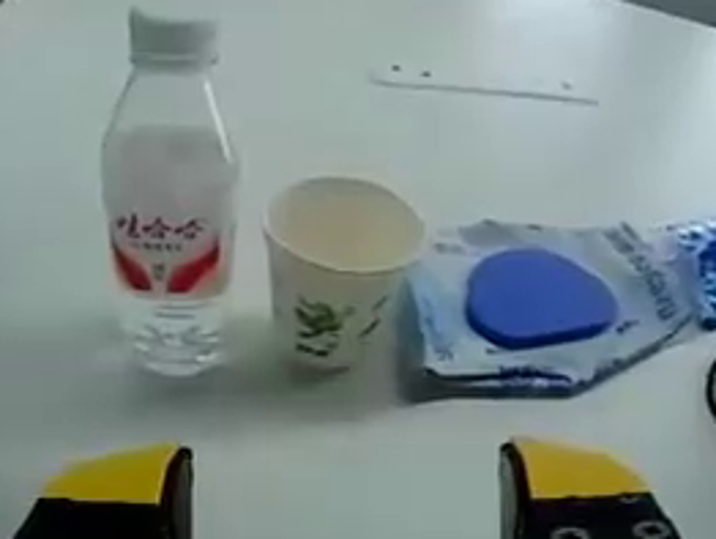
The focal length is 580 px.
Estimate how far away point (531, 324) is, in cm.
32.1
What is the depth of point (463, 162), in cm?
47.7
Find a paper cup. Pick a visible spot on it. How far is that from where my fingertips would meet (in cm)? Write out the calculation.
Where the fingertips would meet: pixel (335, 420), depth ≈ 12.4 cm
Paper cup: pixel (345, 236), depth ≈ 26.7 cm
Forward = object depth - fingertip depth = 26.7 - 12.4 = 14.3 cm
Right of the fingertips ≈ 0.2 cm
Down from the fingertips ≈ -3.3 cm
Total distance = sqrt(forward^2 + right^2 + down^2) = sqrt(14.3^2 + 0.2^2 + (-3.3)^2) = 14.7 cm
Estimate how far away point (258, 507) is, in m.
0.219
